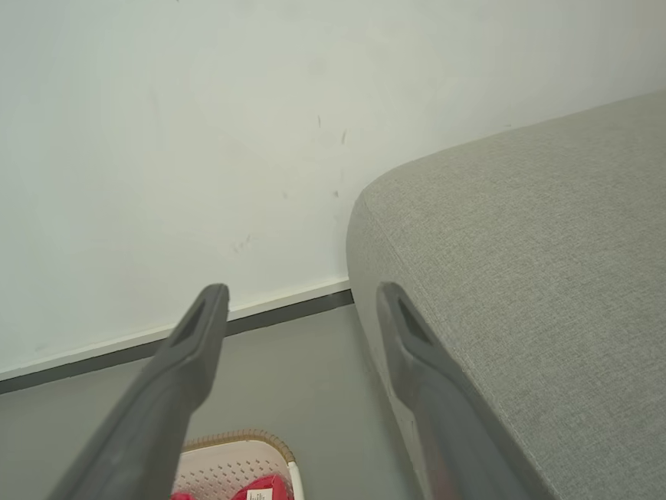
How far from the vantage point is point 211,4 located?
516mm

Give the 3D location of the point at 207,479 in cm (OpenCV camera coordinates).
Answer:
(-16.8, 30.6, 45.3)

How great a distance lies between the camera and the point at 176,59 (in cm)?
53.9

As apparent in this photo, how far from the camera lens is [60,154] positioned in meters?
0.569

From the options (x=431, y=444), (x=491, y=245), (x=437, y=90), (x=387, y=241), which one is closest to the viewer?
(x=431, y=444)

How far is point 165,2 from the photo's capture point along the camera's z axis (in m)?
0.506

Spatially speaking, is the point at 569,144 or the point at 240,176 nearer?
the point at 569,144

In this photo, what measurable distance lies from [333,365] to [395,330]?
61.7 centimetres

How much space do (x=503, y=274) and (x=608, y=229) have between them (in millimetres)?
86

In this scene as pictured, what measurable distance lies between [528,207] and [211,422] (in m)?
0.593

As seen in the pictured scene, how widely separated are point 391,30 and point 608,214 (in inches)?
16.50

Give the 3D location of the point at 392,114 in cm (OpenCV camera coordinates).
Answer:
(9.6, -22.0, 62.7)

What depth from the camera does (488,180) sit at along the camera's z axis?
0.396 m

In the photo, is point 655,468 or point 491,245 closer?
point 655,468

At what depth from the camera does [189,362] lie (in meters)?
0.081

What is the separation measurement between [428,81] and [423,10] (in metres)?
0.097

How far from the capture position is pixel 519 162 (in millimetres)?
410

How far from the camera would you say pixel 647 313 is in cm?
22.2

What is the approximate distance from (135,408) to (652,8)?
0.875m

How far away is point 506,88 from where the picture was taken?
2.085 ft

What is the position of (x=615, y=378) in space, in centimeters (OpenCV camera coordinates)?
(15.7, 7.1, 19.9)

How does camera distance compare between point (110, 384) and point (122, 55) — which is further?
point (110, 384)

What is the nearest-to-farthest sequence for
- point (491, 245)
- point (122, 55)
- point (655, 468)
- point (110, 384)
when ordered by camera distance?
point (655, 468) < point (491, 245) < point (122, 55) < point (110, 384)
